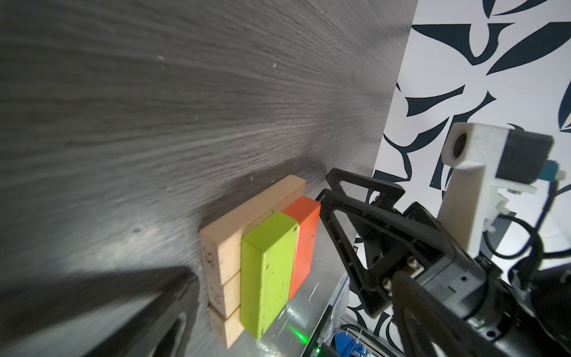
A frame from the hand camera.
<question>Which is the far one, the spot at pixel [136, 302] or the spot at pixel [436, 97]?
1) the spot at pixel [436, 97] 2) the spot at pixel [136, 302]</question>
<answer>1)</answer>
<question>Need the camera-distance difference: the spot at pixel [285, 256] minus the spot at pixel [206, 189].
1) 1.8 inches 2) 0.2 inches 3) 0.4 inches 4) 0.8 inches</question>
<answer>4)</answer>
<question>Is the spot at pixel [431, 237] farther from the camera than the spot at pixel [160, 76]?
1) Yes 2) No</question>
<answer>1)</answer>
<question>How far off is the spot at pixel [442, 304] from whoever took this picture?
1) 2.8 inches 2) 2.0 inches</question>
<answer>1)</answer>
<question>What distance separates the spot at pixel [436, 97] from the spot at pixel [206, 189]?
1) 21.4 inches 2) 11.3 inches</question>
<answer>1)</answer>
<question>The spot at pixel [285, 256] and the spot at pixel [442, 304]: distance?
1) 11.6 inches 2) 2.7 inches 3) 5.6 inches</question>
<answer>2)</answer>
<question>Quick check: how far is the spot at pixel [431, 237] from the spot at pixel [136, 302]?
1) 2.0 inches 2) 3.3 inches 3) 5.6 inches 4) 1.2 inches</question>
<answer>3)</answer>
